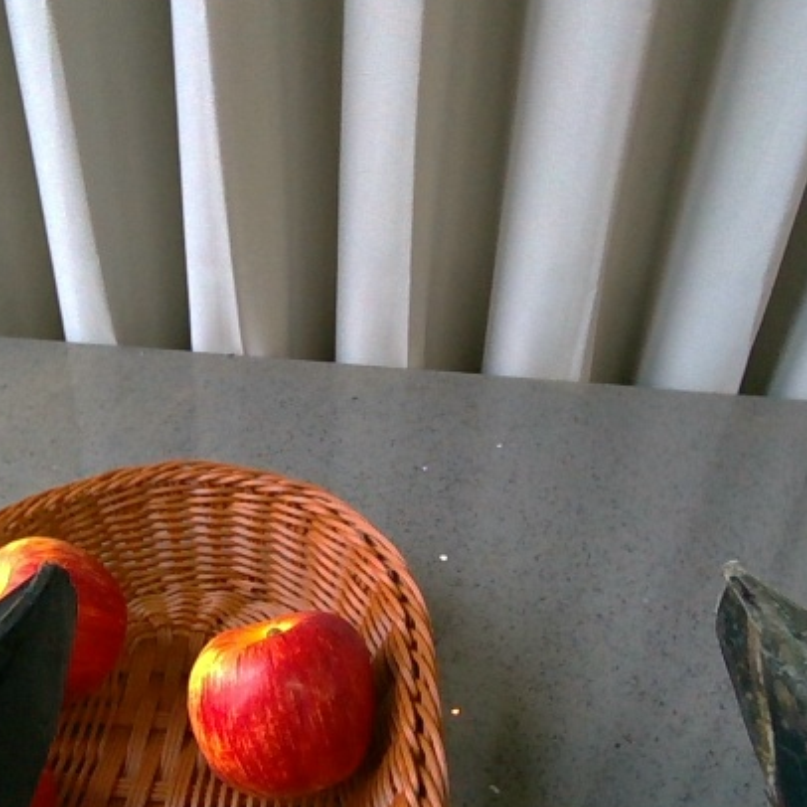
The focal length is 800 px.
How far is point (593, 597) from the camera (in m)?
0.46
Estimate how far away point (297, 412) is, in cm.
62.7
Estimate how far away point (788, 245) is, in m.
0.62
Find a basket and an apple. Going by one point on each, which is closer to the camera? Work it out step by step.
Basket: at (213, 545), depth ≈ 43.5 cm
Apple: at (281, 694), depth ≈ 28.4 cm
Depths: 28.4 < 43.5
Closer to the camera: apple
